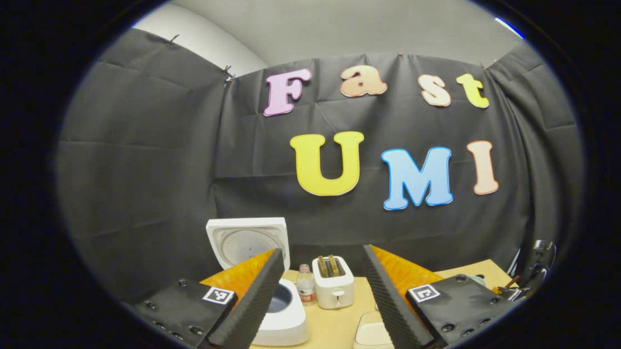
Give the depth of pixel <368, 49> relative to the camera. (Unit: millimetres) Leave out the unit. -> 1935
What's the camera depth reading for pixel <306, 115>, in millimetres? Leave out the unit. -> 963
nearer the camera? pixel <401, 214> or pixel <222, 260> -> pixel <222, 260>
